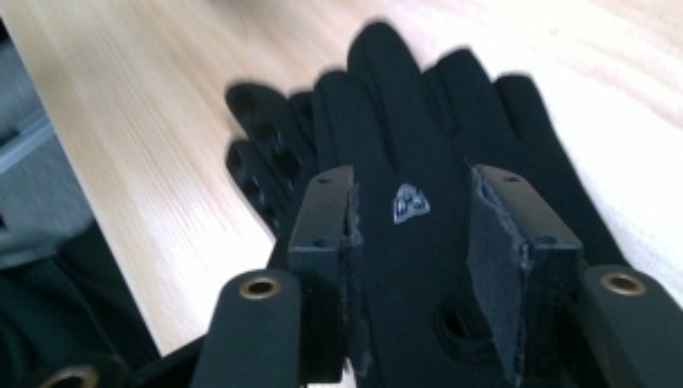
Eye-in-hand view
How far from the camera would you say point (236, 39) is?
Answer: Point (236, 39) sits about 29.1 cm away.
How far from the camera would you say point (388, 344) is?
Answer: Point (388, 344) sits about 16.6 cm away.
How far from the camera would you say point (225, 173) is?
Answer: Point (225, 173) sits about 25.1 cm away.
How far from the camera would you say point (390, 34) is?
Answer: Point (390, 34) sits about 23.3 cm away.
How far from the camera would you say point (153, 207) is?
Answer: Point (153, 207) sits about 25.6 cm away.
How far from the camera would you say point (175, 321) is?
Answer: Point (175, 321) sits about 22.4 cm away.
